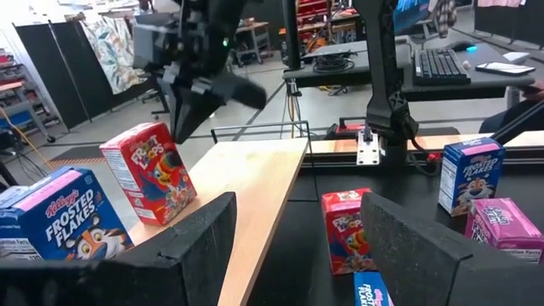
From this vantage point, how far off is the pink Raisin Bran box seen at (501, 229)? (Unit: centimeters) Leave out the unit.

28.5

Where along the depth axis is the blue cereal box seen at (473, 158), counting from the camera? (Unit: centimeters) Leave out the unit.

42.1

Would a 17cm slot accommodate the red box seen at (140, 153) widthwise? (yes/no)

Yes.

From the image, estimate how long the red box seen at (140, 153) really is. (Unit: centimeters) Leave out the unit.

12.4

